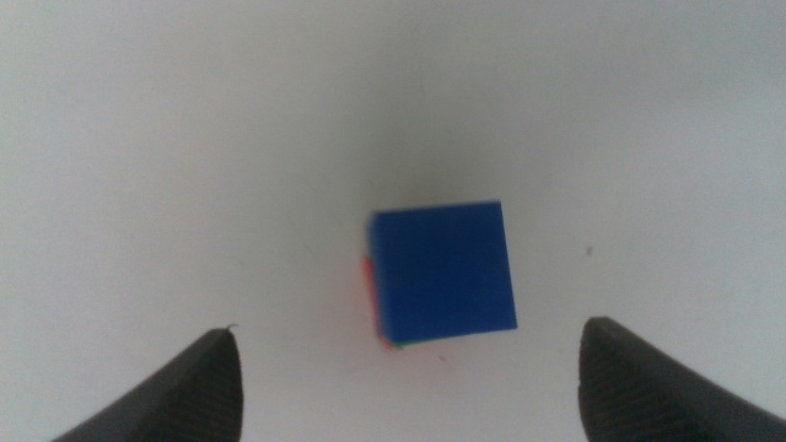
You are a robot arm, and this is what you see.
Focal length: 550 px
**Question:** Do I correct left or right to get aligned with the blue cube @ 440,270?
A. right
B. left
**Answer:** A.

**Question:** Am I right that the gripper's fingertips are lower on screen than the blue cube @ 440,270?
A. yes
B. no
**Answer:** A.

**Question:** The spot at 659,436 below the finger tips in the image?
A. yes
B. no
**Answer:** A.

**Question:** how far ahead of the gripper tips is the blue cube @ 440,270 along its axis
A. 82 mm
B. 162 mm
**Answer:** A.

